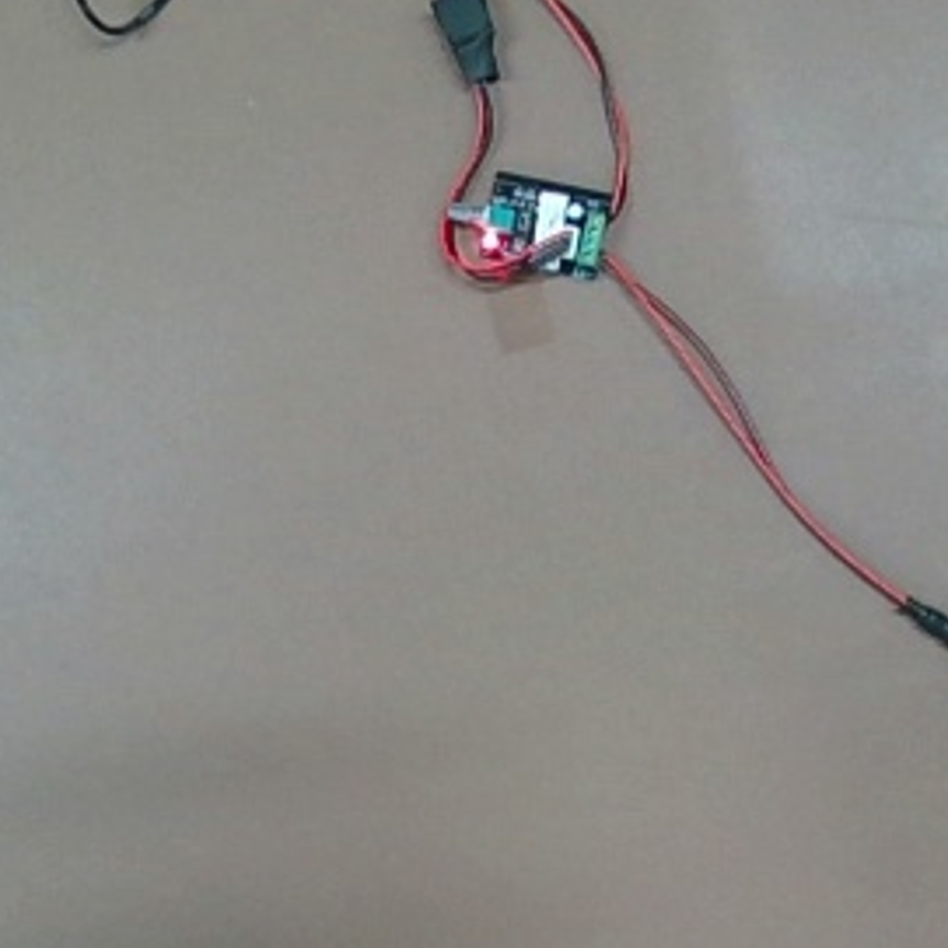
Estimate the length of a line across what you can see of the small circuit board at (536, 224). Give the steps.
True size ≈ 4.8 cm
Opposite edges: (486, 214), (603, 238)
Size in the image = sqrt((603 - 486)^2 + (238 - 214)^2) = 119 px
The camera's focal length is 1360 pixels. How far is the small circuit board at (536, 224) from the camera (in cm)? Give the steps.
Distance from the camera = focal length * true size / size in the image = 1360 * 4.8 / 119 = 54.9 cm
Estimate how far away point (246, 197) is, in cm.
56.4
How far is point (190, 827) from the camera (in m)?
0.61
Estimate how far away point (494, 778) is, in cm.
59.4
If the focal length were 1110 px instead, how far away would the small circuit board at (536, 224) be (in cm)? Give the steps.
Distance from the camera = focal length * true size / size in the image = 1110 * 4.8 / 119 = 44.8 cm
